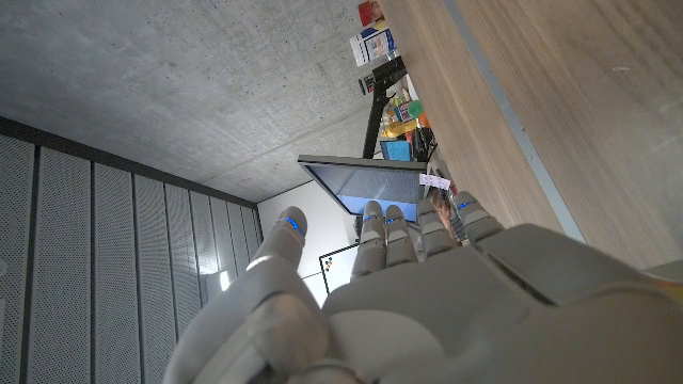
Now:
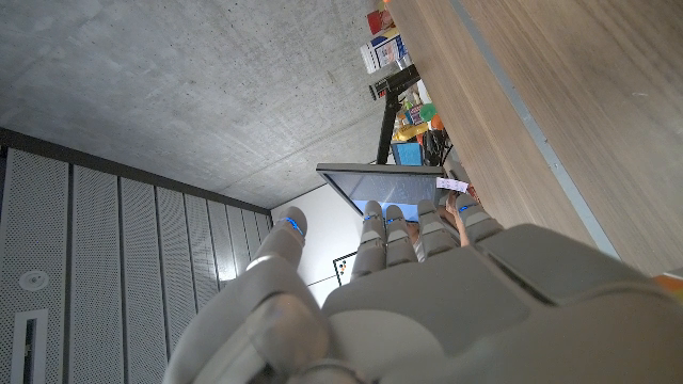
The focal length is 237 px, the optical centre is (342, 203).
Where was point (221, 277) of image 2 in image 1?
[202, 273]
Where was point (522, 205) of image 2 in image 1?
[499, 201]
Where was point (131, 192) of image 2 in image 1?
[106, 179]
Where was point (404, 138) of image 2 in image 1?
[393, 135]
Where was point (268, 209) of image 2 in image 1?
[255, 203]
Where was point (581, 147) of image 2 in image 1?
[557, 135]
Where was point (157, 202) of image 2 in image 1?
[134, 191]
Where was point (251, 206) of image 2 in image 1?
[236, 199]
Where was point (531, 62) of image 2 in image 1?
[510, 41]
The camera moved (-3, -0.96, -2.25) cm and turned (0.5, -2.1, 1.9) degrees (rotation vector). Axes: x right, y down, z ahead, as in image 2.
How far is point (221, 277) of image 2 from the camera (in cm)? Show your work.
Match in image 1: (202, 273)
Lens distortion: small
Corrected for the turn = (202, 273) rotated by (-0.5, 2.1, -1.9) degrees = (215, 278)
Disparity in x = 215 - 221 = -6 px, too small to triangulate
Depth ≈ 174.4 cm
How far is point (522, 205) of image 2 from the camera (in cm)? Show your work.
Match in image 1: (499, 201)
Lens distortion: small
Corrected for the turn = (499, 201) rotated by (-0.5, 2.1, -1.9) degrees = (512, 198)
Disparity in x = 512 - 522 = -10 px
Pixels from centre = 512 - 342 = 170 px
Depth = (focal length · move right - pixels from centre · move ahead) / disparity = (237 · (-3) - 170 · (-2.25)) / (-10) = (-711 - (-382.5)) / (-10) = -328.5 / (-10) = 32.9 cm
